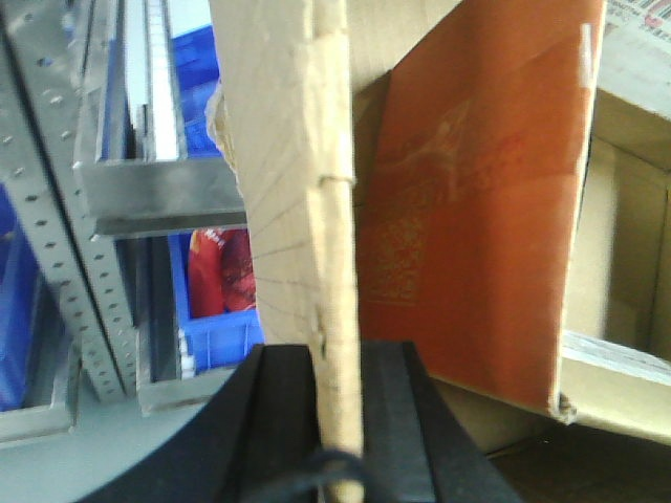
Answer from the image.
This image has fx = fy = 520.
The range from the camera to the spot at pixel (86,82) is 49.9 centimetres.
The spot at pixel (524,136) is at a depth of 15.4 centimetres.
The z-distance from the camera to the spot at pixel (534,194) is 14.6 centimetres.
